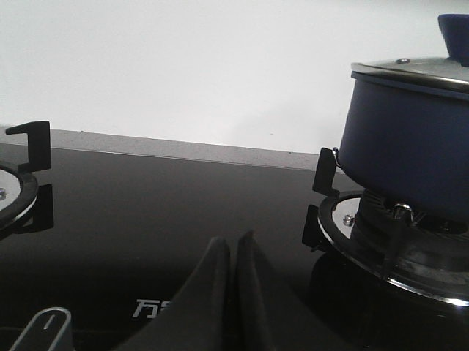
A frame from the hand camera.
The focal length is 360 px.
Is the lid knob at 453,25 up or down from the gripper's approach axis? up
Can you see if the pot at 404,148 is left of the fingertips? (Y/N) N
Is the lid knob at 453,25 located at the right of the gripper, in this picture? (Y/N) Y
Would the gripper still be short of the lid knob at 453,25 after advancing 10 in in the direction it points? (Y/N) N
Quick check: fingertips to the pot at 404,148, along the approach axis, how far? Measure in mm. 143
